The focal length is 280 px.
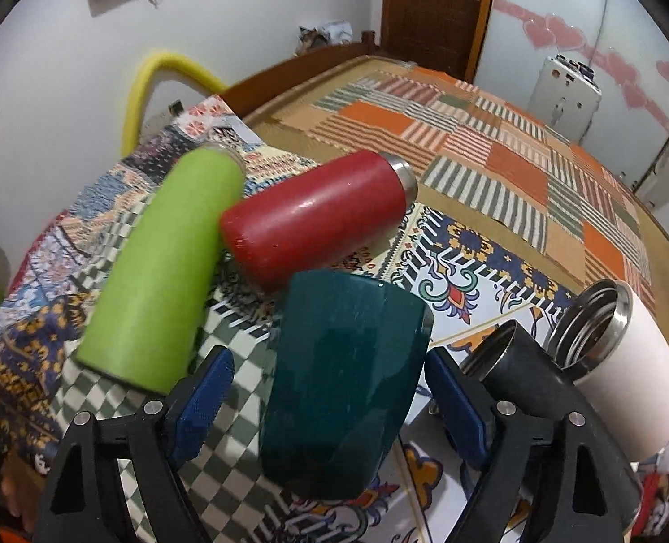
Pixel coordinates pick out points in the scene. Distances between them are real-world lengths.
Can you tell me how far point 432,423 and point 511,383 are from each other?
0.066 m

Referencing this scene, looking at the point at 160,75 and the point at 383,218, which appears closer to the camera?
the point at 383,218

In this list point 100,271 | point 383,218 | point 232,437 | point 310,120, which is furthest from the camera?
point 310,120

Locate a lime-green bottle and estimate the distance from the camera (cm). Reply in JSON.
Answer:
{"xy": [160, 269], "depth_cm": 12.2}

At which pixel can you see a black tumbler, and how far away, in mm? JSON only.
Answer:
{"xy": [515, 359], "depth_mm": 91}

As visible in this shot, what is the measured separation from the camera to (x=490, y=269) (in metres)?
0.191

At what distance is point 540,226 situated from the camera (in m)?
0.458

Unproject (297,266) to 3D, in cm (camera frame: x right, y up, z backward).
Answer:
(-2.0, 0.3, -14.7)

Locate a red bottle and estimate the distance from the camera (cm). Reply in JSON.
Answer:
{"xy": [313, 215], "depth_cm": 14.6}

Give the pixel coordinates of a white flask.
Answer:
(627, 364)

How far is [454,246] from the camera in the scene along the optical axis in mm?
202

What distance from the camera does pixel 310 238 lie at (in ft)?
0.479

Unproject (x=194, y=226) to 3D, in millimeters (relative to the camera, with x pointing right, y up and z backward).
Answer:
(-81, 27, -145)

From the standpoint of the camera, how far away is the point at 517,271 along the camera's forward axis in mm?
190

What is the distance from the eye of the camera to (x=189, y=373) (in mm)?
146

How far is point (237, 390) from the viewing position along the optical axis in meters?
0.144

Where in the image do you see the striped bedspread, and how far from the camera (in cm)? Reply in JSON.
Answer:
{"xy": [493, 130], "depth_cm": 64.6}

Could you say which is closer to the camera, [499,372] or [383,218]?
[499,372]

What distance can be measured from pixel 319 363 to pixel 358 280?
0.105 feet

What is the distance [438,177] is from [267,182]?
0.404m

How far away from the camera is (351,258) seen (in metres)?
0.194

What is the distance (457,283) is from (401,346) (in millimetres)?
111

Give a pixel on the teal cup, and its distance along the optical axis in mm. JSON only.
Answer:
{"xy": [344, 386], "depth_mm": 87}
